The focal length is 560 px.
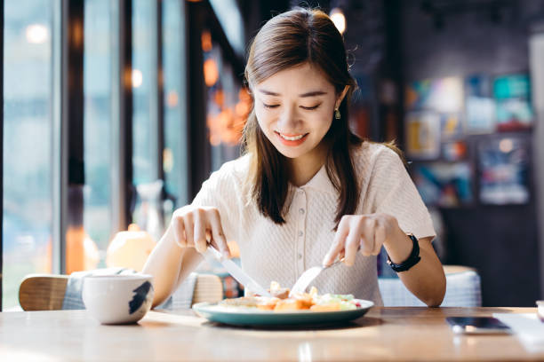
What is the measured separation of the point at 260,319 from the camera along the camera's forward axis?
0.84 meters

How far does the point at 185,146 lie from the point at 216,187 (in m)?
2.41

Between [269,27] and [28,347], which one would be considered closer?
[28,347]

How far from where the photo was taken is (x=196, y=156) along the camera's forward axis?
401 centimetres

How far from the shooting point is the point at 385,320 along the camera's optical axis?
3.06ft

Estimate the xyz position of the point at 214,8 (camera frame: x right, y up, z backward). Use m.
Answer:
(-0.47, 1.42, -4.58)

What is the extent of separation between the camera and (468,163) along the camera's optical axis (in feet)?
19.3

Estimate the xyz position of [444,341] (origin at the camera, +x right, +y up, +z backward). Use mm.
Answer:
(228, -212, -737)

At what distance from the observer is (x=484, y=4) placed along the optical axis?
596 cm

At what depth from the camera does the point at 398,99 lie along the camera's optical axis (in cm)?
616

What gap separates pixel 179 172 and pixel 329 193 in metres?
2.47

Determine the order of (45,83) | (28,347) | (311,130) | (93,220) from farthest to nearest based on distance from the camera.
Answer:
1. (93,220)
2. (45,83)
3. (311,130)
4. (28,347)

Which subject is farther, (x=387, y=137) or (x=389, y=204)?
(x=387, y=137)

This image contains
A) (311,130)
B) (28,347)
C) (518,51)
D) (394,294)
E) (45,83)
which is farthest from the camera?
(518,51)

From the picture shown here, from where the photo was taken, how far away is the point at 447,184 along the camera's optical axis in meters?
5.91

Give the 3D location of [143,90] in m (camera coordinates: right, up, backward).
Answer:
(-0.70, 0.49, -3.05)

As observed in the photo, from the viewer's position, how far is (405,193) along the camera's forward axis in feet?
4.63

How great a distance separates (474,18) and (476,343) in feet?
19.6

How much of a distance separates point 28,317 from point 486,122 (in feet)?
18.3

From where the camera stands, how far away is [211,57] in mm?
4574

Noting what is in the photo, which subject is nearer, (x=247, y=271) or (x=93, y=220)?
(x=247, y=271)

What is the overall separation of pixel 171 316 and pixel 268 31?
742mm

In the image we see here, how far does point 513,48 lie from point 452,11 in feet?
2.51
